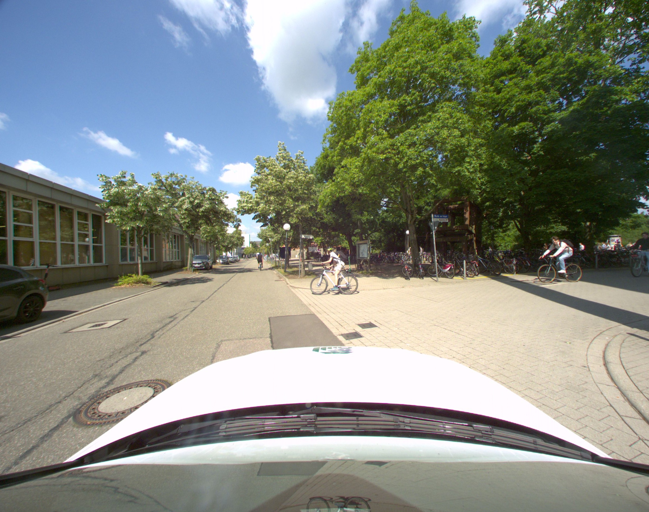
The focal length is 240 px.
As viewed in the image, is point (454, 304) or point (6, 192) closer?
point (454, 304)

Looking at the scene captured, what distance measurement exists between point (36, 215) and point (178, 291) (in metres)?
7.08

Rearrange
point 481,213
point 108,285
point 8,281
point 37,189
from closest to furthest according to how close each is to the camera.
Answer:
point 8,281 < point 37,189 < point 108,285 < point 481,213

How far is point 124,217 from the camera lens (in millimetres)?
11490

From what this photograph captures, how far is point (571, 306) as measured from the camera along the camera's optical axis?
5828 millimetres

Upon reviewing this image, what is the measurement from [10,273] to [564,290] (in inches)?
581

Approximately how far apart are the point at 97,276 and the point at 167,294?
27.7ft

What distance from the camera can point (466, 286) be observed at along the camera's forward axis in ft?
28.8

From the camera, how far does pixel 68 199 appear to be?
11.8 meters

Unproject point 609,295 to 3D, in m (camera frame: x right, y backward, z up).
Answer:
(7.85, -6.80, -1.12)

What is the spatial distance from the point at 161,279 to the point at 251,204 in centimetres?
871

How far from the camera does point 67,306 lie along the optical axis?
7.53 metres

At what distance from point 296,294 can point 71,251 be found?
12.9 m

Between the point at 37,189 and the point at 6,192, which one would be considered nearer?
the point at 6,192

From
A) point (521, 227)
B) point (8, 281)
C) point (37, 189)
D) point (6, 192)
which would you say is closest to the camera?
point (8, 281)

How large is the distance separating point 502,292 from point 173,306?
1021 cm

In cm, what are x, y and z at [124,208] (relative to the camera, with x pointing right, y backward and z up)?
(-964, -1141, 216)

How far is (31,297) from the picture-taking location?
5843 millimetres

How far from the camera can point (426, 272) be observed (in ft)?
40.9

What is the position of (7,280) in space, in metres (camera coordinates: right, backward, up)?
(-6.97, -5.27, -0.55)

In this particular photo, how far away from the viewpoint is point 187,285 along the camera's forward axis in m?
13.0

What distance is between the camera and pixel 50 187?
10.8 m

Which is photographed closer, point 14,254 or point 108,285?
point 14,254
